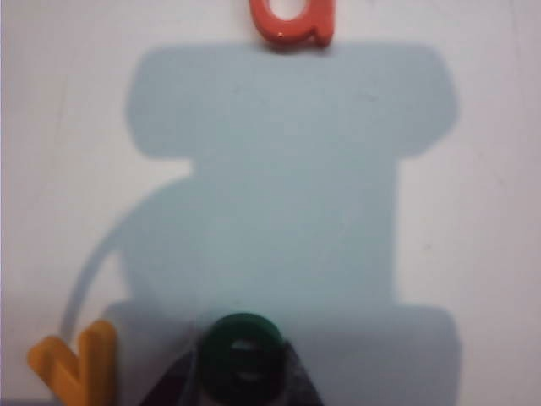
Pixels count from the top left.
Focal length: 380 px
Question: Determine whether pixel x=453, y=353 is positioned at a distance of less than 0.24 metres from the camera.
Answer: Yes.

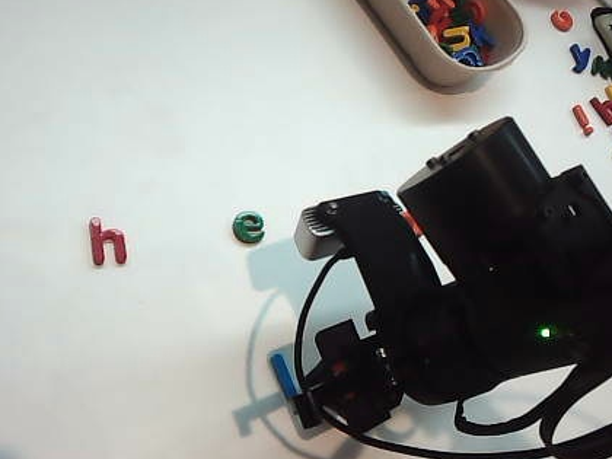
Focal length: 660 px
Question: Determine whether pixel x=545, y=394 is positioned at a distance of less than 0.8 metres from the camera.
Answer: Yes.

